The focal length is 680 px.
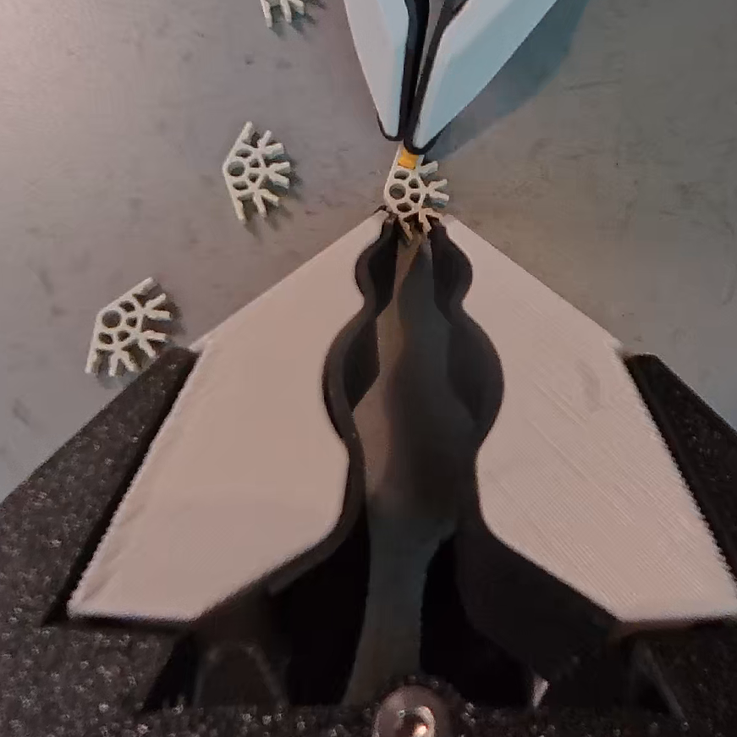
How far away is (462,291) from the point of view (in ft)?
0.38

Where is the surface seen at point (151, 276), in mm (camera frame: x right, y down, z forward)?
(-46, -21, 150)

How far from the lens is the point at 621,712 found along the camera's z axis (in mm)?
60

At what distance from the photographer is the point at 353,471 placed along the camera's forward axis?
8.1 centimetres

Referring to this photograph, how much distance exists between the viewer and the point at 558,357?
0.311 ft

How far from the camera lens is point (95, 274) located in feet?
0.49

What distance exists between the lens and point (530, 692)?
141mm

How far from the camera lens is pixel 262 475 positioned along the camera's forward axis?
0.266 ft

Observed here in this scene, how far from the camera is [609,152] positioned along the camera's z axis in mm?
154

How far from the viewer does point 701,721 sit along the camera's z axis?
0.189ft
